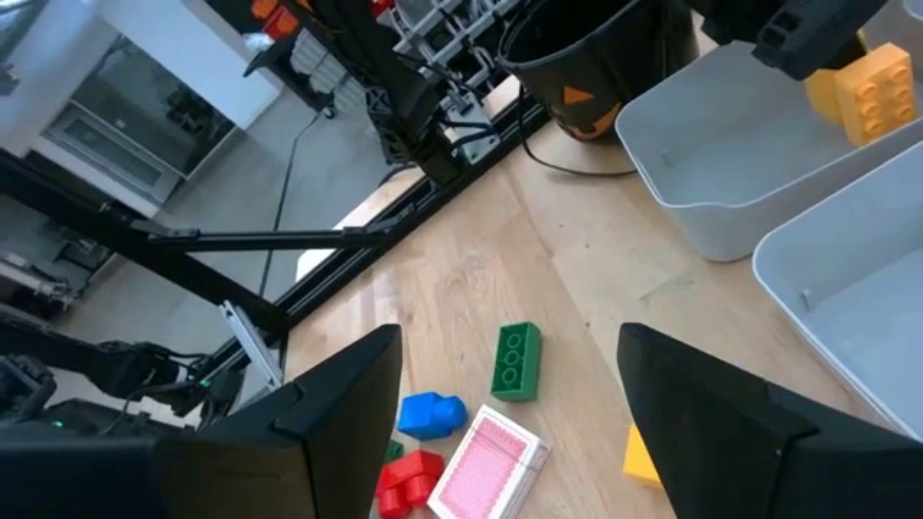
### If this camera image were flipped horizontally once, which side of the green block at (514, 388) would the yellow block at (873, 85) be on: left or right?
left

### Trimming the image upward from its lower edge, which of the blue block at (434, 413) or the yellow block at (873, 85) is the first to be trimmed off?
the blue block

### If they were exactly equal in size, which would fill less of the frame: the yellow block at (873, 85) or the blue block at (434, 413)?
the blue block

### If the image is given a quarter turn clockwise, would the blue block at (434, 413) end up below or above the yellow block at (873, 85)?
above

